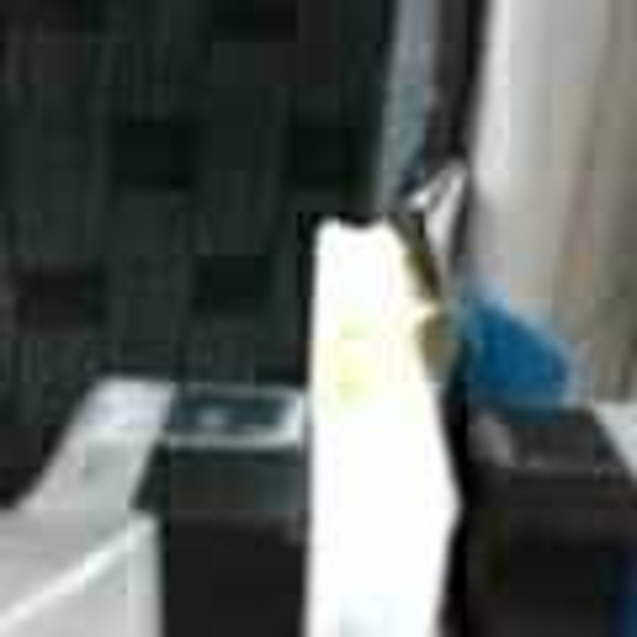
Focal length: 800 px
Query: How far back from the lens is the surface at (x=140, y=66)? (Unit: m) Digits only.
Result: 0.304
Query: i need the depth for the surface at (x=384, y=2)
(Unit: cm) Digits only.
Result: 32.9
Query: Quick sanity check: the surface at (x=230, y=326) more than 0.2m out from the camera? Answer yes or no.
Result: yes
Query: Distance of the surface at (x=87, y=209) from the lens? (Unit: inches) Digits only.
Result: 12.6
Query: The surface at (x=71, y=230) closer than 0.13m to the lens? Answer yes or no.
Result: no
